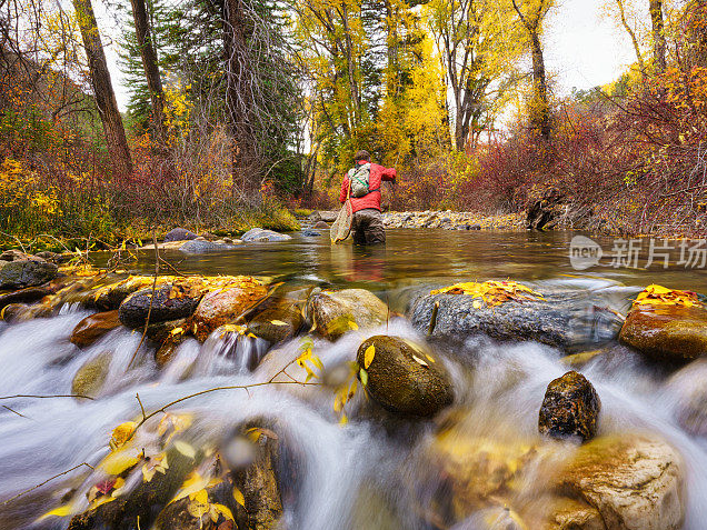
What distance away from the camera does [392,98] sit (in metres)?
24.0

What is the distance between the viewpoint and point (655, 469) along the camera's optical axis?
1559 mm

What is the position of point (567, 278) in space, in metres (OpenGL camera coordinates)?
(2.20, -0.13, -4.00)

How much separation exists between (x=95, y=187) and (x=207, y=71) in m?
5.22

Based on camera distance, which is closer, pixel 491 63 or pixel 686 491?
pixel 686 491

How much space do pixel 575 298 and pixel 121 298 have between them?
3963mm

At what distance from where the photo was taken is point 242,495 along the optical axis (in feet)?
5.99

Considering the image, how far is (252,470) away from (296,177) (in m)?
24.3

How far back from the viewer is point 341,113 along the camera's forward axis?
74.7 ft

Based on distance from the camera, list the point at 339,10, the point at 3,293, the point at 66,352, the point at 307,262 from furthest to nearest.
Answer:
the point at 339,10 > the point at 307,262 > the point at 3,293 > the point at 66,352

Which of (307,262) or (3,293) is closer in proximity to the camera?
(3,293)

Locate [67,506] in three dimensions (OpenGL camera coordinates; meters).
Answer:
(-1.36, -1.15, -2.01)

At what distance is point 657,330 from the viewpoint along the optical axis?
2353 millimetres

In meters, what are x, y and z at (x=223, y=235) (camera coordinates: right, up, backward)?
(-3.39, 0.81, -10.71)

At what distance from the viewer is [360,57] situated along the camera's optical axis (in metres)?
25.5

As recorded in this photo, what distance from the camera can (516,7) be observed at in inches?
564

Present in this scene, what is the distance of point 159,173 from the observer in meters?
9.86

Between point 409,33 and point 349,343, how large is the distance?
25.8m

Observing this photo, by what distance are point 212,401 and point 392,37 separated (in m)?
25.8

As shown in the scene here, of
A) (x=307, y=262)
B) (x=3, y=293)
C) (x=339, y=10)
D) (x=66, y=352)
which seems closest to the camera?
(x=66, y=352)

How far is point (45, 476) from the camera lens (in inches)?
91.6

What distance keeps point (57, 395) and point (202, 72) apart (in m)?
11.0

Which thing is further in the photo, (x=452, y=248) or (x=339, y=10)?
(x=339, y=10)
